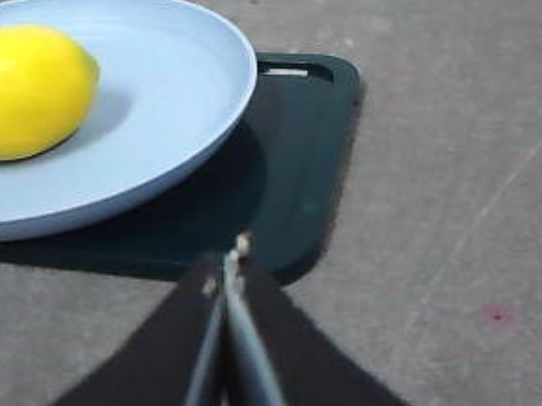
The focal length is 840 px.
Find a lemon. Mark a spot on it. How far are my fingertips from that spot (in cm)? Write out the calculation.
Where the fingertips would meet: at (232, 314), depth ≈ 12.3 cm
Lemon: at (6, 92), depth ≈ 33.8 cm
Ahead = object depth - fingertip depth = 33.8 - 12.3 = 21.5 cm
Right of the fingertips ≈ -8.9 cm
Down from the fingertips ≈ -3.8 cm
Distance = √(ahead² + right² + down²) = √(21.5² + (-8.9)² + (-3.8)²) = 23.6 cm
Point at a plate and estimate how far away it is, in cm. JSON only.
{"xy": [176, 64], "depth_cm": 41.5}
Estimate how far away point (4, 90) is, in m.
0.338
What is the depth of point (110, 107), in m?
0.398
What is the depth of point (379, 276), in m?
0.303
